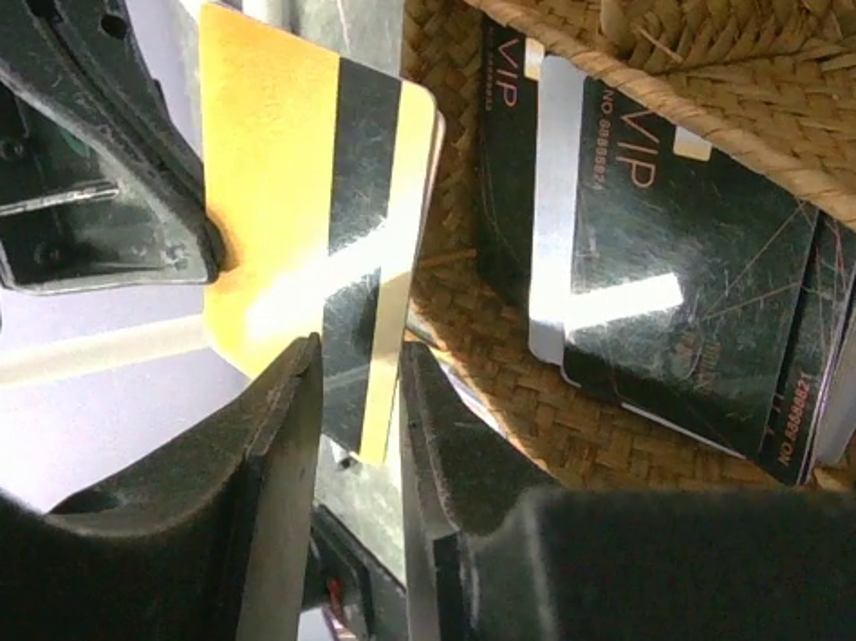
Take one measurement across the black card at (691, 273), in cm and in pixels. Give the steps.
Actual size ≈ 5.4 cm
Opposite edges: (574, 245), (797, 299)
Size in the image = √((797 - 574)² + (299 - 245)²) = 229 px
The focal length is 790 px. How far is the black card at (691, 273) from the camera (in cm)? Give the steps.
Depth = focal length · actual size / size in the image = 790 · 5.4 / 229 = 18.6 cm
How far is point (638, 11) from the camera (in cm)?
14.2
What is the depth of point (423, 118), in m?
0.121
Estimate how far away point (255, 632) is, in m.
0.071
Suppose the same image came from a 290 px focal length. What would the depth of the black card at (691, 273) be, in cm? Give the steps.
Depth = focal length · actual size / size in the image = 290 · 5.4 / 229 = 6.8 cm
